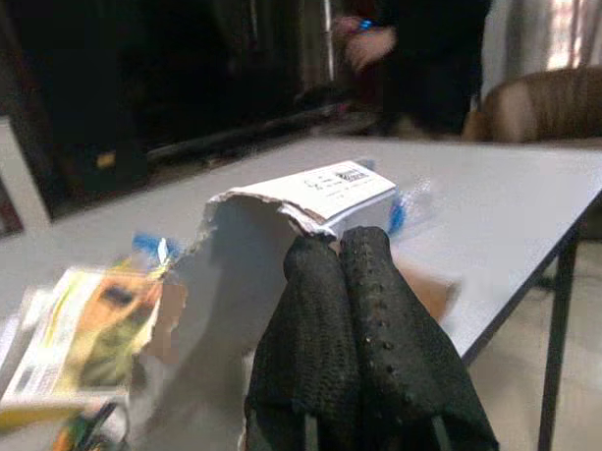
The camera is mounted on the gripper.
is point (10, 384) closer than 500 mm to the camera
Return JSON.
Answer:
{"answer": true}
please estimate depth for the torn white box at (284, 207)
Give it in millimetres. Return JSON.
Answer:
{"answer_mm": 113}
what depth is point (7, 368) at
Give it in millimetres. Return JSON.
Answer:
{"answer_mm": 274}
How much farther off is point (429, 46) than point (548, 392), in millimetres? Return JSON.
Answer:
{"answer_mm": 149}
